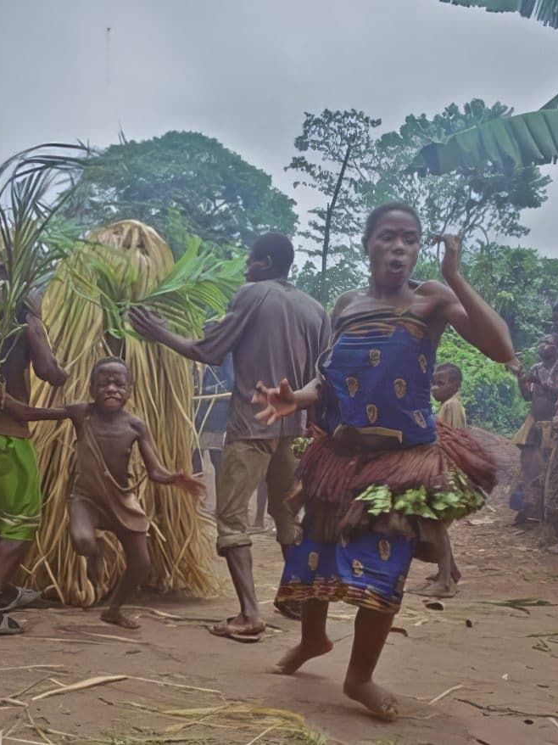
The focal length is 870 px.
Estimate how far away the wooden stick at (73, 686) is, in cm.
273.2
